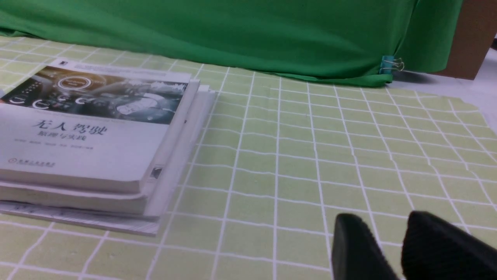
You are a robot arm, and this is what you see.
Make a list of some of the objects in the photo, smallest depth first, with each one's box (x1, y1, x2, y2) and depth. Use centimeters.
- book: [0, 91, 216, 236], 30.3 cm
- book: [0, 85, 215, 219], 34.4 cm
- book: [0, 59, 200, 195], 37.1 cm
- green cloth: [0, 37, 497, 280], 38.9 cm
- green cloth: [0, 0, 462, 87], 60.8 cm
- blue binder clip: [379, 56, 404, 74], 62.0 cm
- brown box: [433, 0, 497, 80], 63.9 cm

